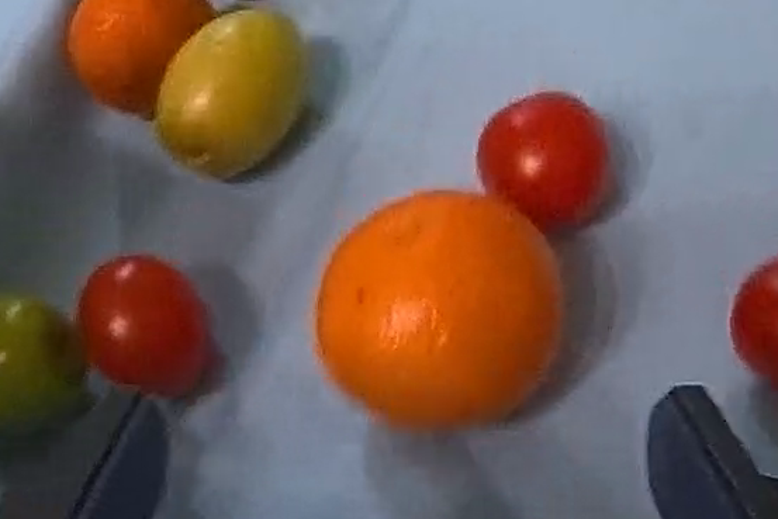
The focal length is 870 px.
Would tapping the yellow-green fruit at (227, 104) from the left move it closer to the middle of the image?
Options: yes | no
yes
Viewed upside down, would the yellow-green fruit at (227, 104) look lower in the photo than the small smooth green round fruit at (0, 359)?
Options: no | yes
yes
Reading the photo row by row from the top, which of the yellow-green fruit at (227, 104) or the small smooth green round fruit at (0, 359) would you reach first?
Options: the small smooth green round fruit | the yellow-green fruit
the yellow-green fruit
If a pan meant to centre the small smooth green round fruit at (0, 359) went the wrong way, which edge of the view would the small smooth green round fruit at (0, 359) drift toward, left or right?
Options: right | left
left
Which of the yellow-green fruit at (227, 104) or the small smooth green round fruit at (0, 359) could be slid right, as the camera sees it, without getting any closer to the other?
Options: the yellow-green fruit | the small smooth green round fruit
the yellow-green fruit
